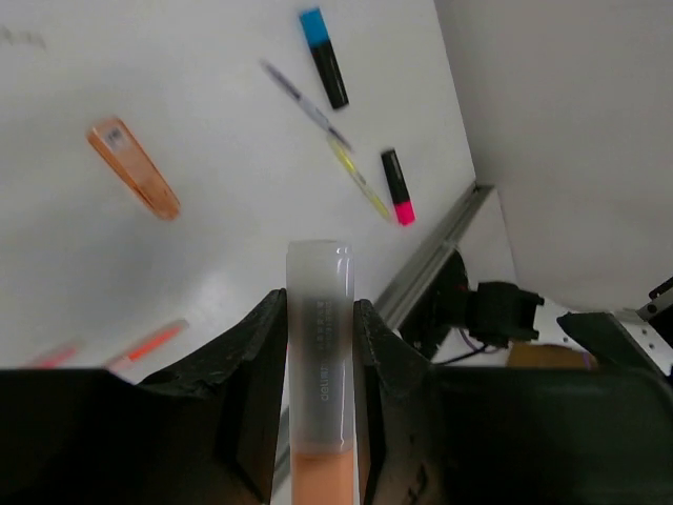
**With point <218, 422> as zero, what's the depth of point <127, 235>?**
25.6cm.

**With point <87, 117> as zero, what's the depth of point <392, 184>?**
26.1cm.

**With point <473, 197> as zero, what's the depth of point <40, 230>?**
-50.0cm.

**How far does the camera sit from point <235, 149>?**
38.2cm.

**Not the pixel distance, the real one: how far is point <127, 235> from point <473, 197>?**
62.8cm.

